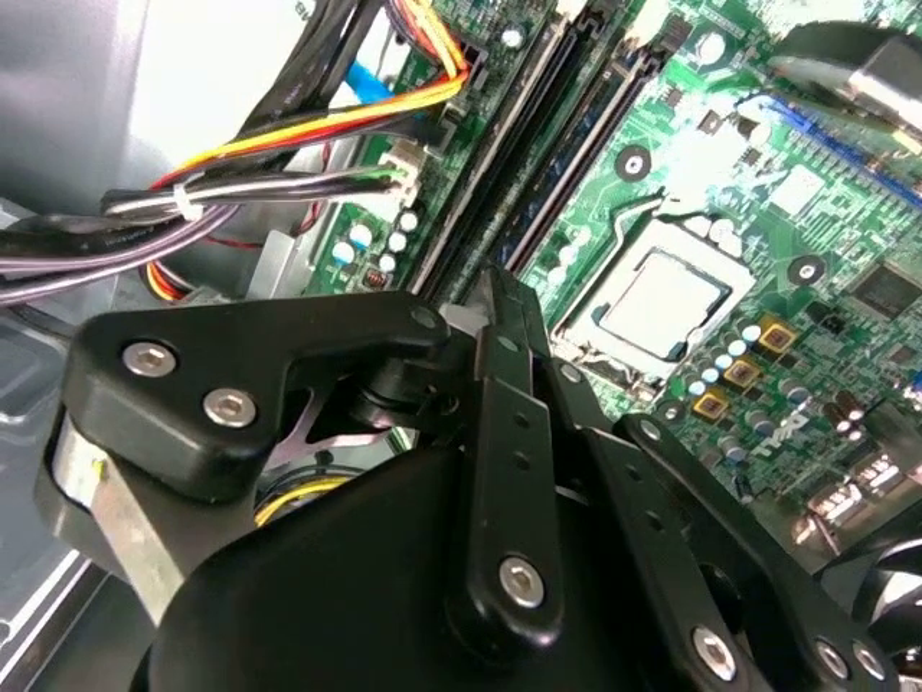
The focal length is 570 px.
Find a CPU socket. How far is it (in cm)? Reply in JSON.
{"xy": [667, 291], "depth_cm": 20.5}
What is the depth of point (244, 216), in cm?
22.6
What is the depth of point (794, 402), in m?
0.224
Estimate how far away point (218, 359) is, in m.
0.080
